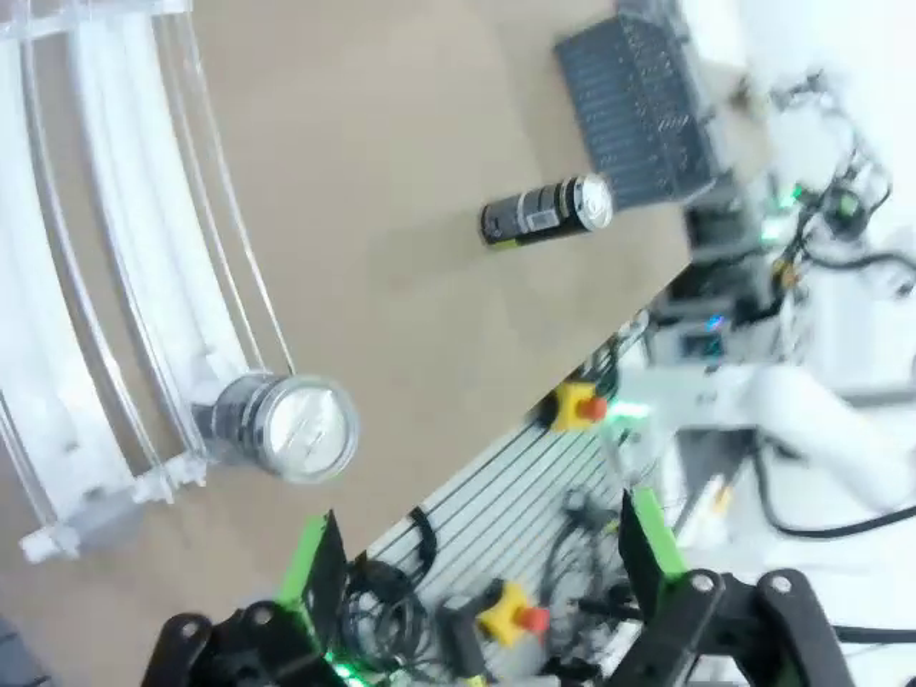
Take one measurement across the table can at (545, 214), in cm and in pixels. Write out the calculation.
Real size ~ 5.3 cm
Opposite edges: (540, 188), (551, 238)
Apparent size = sqrt((551 - 540)**2 + (238 - 188)**2) = 51 px
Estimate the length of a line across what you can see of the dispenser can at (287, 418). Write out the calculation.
Real size ~ 5.1 cm
Opposite edges: (263, 466), (310, 377)
Apparent size = sqrt((310 - 263)**2 + (466 - 377)**2) = 101 px
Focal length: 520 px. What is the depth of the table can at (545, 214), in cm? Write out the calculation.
Depth = focal length * real size / apparent size = 520 * 5.3 / 51 = 54.0 cm
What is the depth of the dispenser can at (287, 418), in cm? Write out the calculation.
Depth = focal length * real size / apparent size = 520 * 5.1 / 101 = 26.3 cm
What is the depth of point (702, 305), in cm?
268.5
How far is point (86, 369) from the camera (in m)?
0.279
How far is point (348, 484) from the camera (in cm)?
43.7
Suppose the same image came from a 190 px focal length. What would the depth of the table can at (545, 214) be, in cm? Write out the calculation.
Depth = focal length * real size / apparent size = 190 * 5.3 / 51 = 19.7 cm
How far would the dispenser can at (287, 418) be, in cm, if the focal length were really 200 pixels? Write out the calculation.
Depth = focal length * real size / apparent size = 200 * 5.1 / 101 = 10.1 cm
